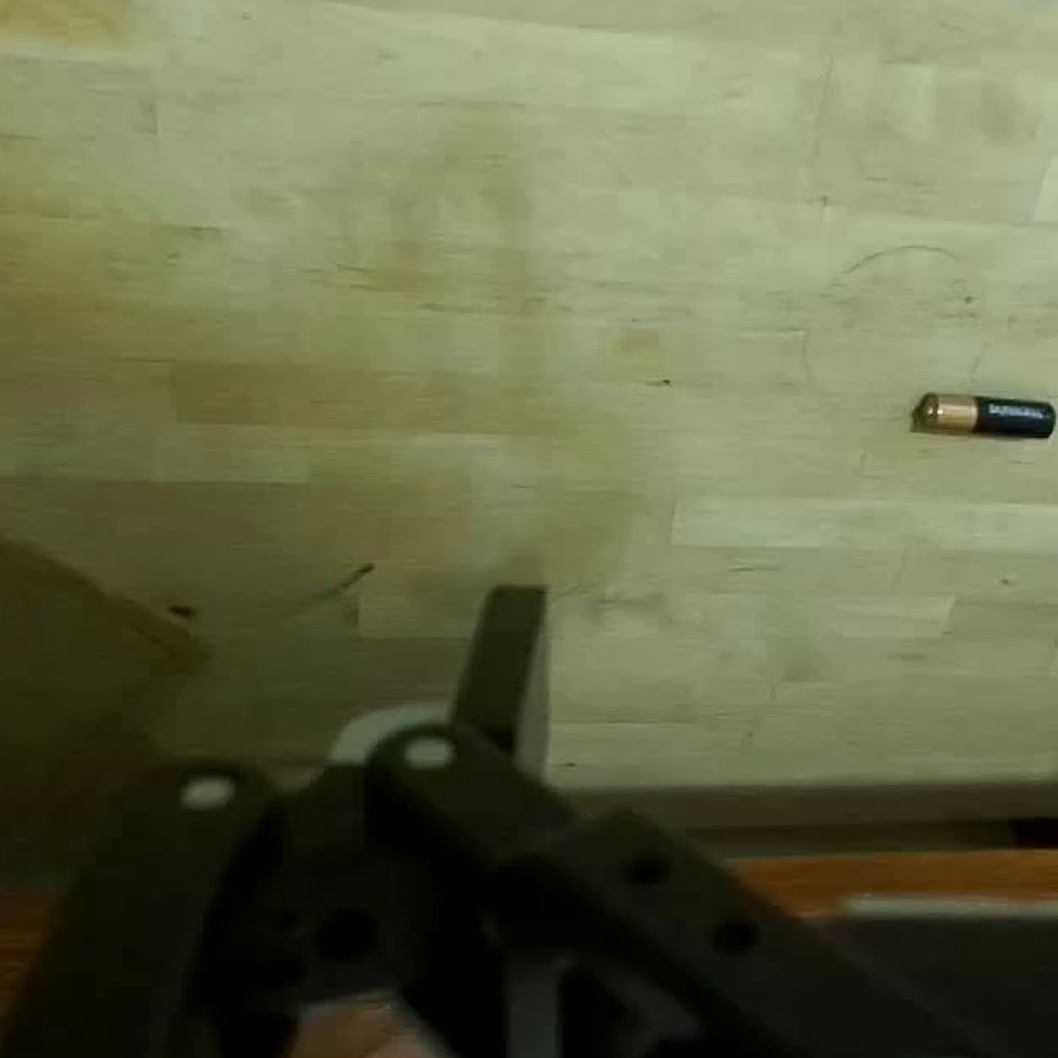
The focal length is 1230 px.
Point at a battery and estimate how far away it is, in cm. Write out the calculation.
Pixel: (986, 416)
Edges: (911, 413), (1056, 421)
Span in the image = √((1056 - 911)² + (421 - 413)²) = 145 px
Real span ≈ 5.5 cm
Distance = focal length × real span / span in the image = 1230 × 5.5 / 145 = 46.7 cm
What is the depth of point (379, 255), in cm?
39.1
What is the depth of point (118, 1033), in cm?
8.1
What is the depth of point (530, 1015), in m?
0.10
